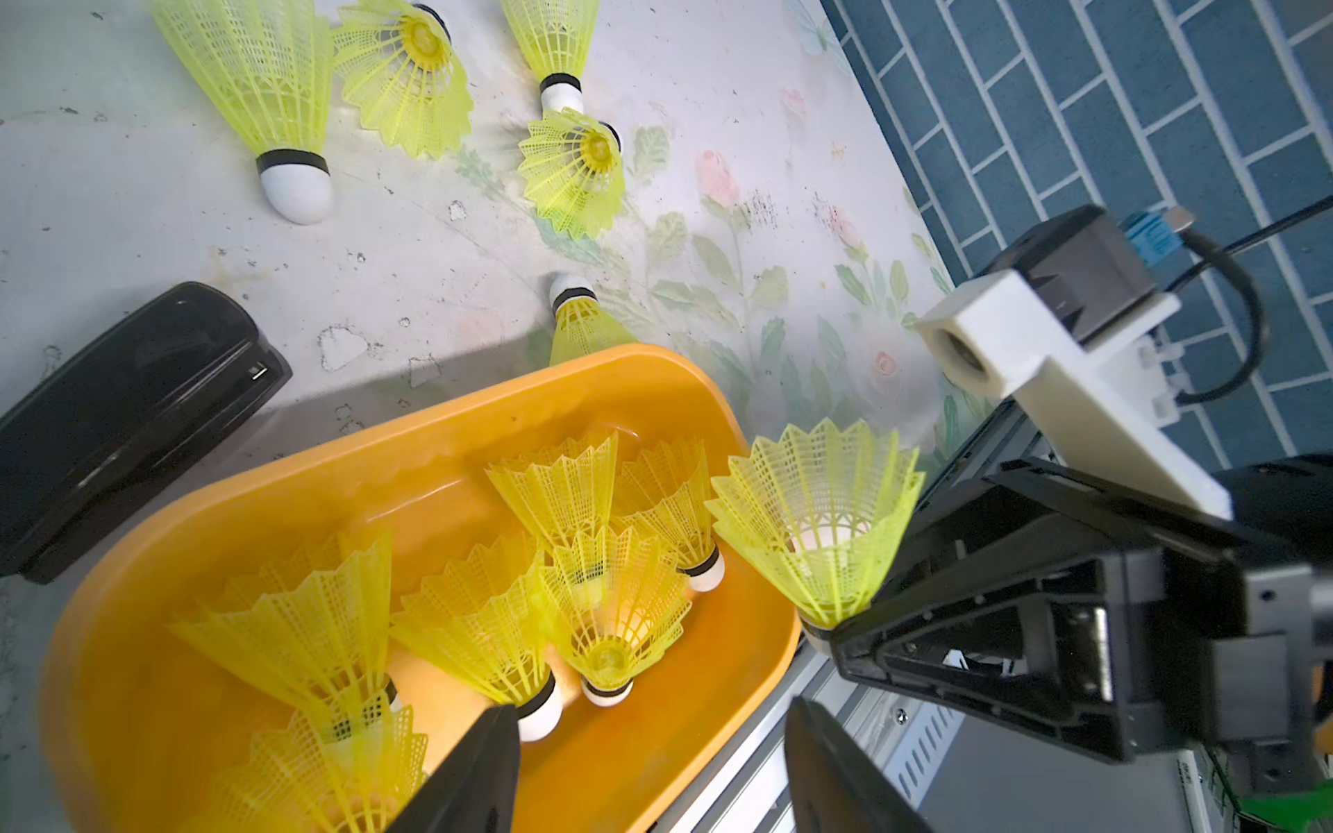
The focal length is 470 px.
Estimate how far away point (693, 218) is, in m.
0.36
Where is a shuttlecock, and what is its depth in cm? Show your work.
Pixel: (252, 47)
Edge pixels: (224, 118), (332, 48)
Span in pixels = sqrt((332 - 224)^2 + (118 - 48)^2) = 129 px
True span: about 5.6 cm
Distance from the camera = focal length * true span / span in pixels = 470 * 5.6 / 129 = 20.4 cm
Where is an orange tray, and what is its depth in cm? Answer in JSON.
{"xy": [150, 718], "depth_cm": 13.9}
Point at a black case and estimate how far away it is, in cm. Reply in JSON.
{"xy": [173, 377], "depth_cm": 15.4}
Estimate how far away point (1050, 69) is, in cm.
45.9
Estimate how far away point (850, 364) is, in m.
0.41
